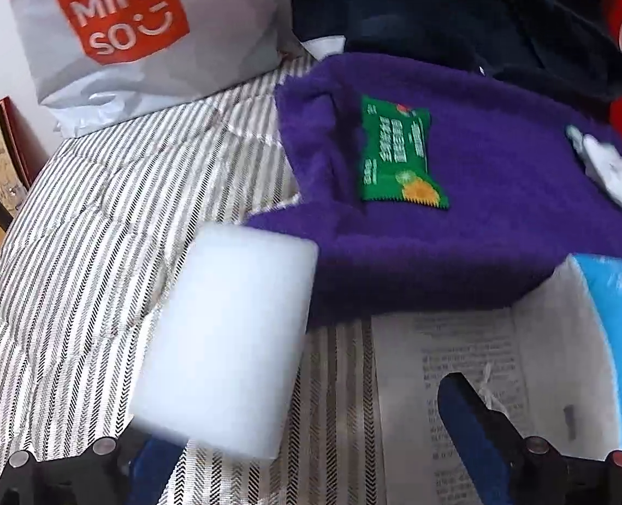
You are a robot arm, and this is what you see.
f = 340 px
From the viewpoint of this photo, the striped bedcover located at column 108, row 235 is 185 mm away.
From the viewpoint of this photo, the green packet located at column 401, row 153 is 206 mm away.
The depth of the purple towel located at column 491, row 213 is 187 mm.
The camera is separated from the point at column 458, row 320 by 151 mm.
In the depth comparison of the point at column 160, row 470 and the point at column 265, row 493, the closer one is the point at column 160, row 470.
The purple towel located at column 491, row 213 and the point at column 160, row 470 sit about 211 mm from each other.
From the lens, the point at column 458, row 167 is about 212 mm away.
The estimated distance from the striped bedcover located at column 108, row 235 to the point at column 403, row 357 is 185 mm.
